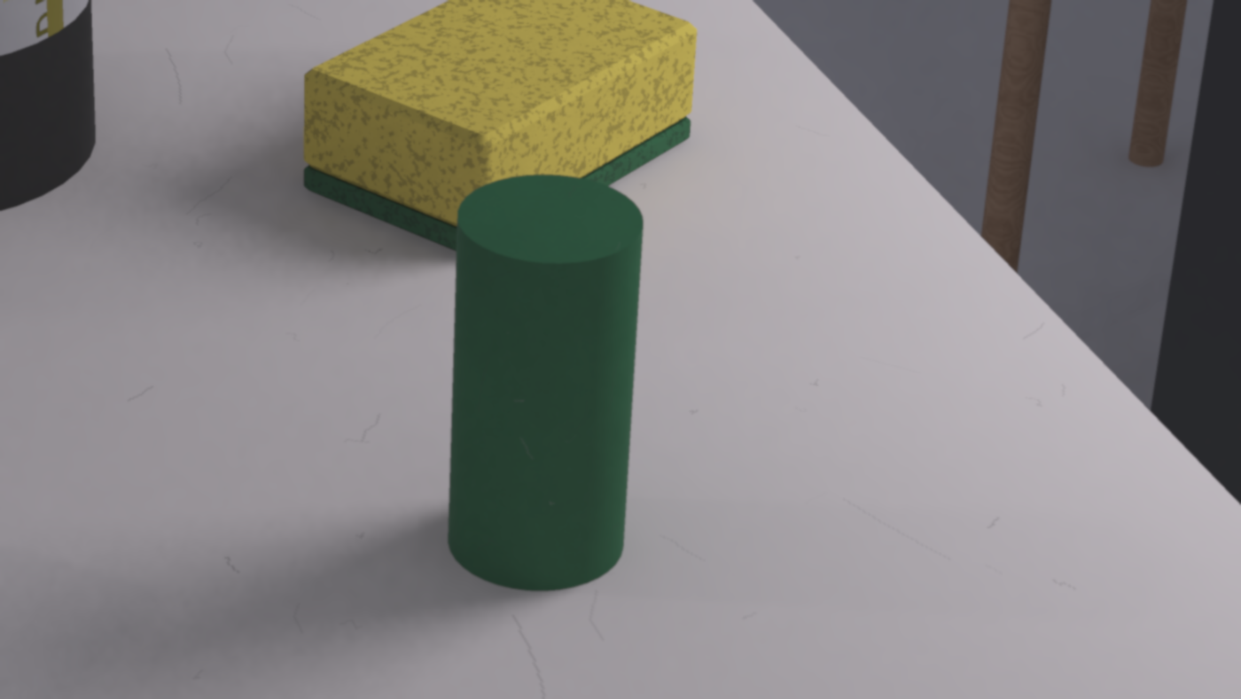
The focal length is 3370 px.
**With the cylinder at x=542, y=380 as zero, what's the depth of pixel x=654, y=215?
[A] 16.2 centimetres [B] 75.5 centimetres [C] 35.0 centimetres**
[A]

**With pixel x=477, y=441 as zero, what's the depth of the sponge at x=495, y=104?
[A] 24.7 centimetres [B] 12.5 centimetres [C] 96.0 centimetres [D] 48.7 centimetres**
[B]

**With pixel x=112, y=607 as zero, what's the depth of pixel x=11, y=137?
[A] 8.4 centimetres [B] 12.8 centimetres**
[B]

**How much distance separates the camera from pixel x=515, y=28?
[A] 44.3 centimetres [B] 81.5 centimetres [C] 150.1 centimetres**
[B]

